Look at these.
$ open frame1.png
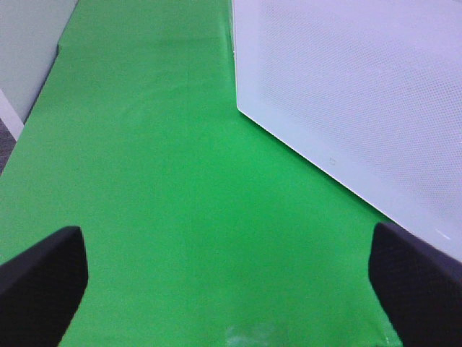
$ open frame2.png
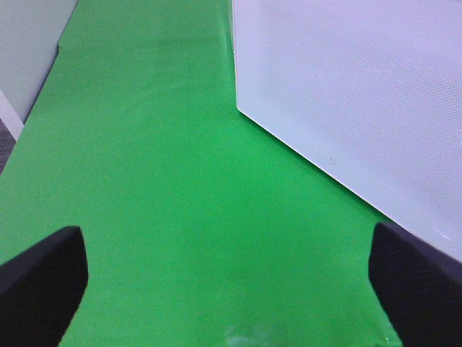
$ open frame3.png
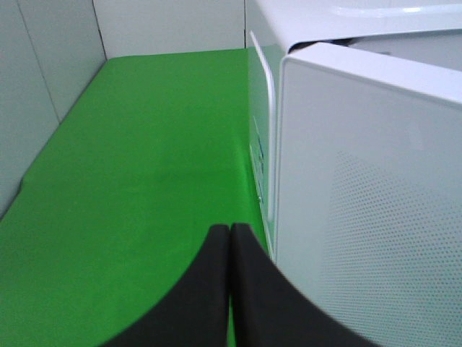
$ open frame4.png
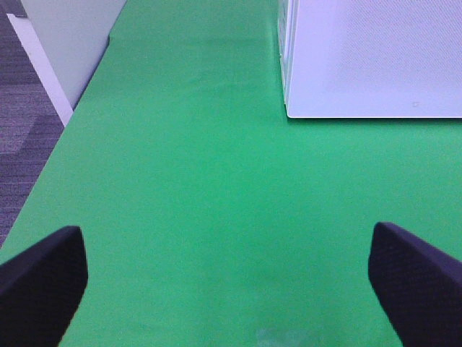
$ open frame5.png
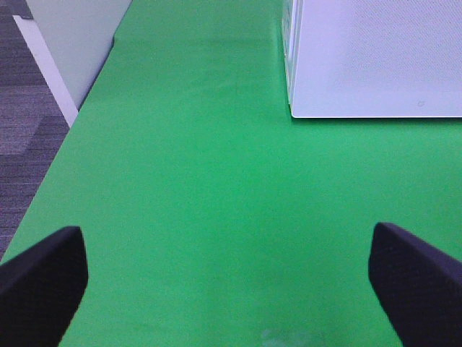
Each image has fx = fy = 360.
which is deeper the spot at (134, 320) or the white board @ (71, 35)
white board @ (71, 35)
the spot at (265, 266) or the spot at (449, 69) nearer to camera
spot at (265, 266)
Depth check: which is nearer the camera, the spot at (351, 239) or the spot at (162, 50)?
spot at (351, 239)
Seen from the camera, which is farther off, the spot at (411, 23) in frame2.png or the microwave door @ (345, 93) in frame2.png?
microwave door @ (345, 93) in frame2.png
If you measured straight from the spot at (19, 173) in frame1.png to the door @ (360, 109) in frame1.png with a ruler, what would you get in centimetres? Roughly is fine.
46
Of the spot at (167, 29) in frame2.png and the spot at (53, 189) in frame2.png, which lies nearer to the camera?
spot at (53, 189) in frame2.png
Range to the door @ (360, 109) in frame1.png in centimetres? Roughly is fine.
36
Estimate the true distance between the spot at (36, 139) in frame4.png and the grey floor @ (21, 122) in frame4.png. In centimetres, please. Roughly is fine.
19
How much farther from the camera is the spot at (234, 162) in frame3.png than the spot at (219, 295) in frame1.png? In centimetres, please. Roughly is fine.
22
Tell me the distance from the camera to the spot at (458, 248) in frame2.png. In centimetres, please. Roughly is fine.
36
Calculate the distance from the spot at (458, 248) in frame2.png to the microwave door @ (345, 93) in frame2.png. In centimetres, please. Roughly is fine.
19
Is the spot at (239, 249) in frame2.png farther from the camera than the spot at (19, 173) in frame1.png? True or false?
false
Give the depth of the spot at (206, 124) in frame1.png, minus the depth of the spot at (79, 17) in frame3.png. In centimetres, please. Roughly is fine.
-34
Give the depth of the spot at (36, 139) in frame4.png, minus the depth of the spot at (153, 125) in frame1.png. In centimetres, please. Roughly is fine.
117
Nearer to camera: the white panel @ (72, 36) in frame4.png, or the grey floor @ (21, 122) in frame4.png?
white panel
